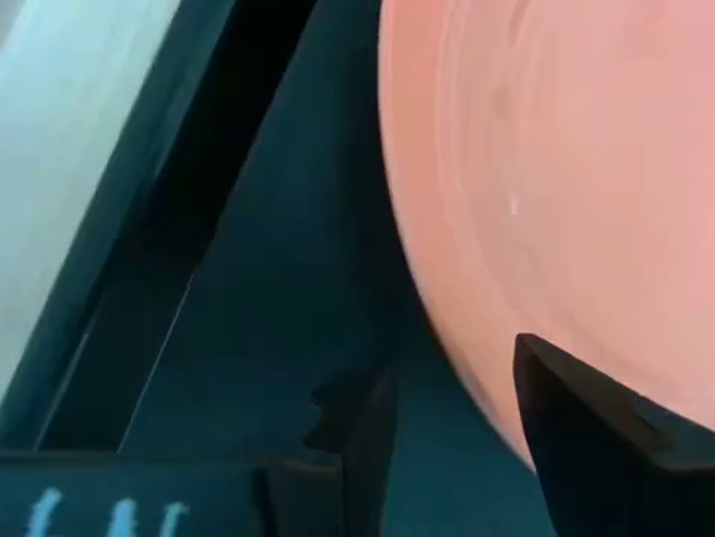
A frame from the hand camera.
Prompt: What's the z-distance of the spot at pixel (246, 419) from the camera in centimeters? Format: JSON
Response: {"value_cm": 13}

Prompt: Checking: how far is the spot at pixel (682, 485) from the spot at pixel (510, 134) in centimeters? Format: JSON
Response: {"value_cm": 11}

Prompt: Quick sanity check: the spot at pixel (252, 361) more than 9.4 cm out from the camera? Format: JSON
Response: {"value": true}

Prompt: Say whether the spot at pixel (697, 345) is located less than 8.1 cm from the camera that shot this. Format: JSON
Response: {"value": false}

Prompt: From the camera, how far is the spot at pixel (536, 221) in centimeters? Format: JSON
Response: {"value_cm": 14}

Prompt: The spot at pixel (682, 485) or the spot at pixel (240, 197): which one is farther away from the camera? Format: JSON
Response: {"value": "spot at pixel (240, 197)"}

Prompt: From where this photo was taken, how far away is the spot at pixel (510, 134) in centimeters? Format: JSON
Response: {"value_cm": 13}

